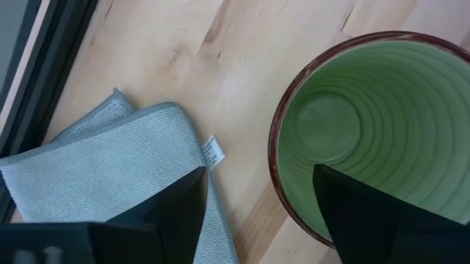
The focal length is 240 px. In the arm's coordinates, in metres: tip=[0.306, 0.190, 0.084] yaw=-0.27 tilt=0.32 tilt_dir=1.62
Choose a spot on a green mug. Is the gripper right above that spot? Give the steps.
Green mug: at (371, 119)
Where the gripper would land: (261, 152)
Gap right in the picture ≈ 0.076 m
Gap up in the picture ≈ 0.026 m
Picture right, in the arm's axes = (cos(yaw), sin(yaw)) = (cos(-0.27), sin(-0.27)) = (0.964, -0.267)
Picture up, in the arm's axes = (-sin(yaw), cos(yaw)) = (0.267, 0.964)
Move = gap right × picture right + gap up × picture up = 0.076 × (0.964, -0.267) + 0.026 × (0.267, 0.964) = (0.080, 0.005) m
Goal = tip + move = (0.306, 0.190) + (0.080, 0.005) = (0.386, 0.195) m
Distance to move = √(0.080² + 0.005²) = 0.080 m
Lined up (within 0.02 m)? 0.080 ≥ 0.02, so no
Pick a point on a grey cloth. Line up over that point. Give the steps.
Grey cloth: at (87, 176)
Where the gripper would land: (261, 152)
Gap right in the picture ≈ -0.147 m
Gap up in the picture ≈ -0.020 m
Picture right, in the arm's axes = (cos(yaw), sin(yaw)) = (cos(-0.27), sin(-0.27)) = (0.964, -0.267)
Picture up, in the arm's axes = (-sin(yaw), cos(yaw)) = (0.267, 0.964)
Move = gap right × picture right + gap up × picture up = -0.147 × (0.964, -0.267) + (-0.020) × (0.267, 0.964) = (-0.147, 0.020) m
Goal = tip + move = (0.306, 0.190) + (-0.147, 0.020) = (0.159, 0.210) m
Distance to move = √((-0.147)² + 0.020²) = 0.148 m
Lined up before moving (within 0.02 m)? 0.148 ≥ 0.02, so no
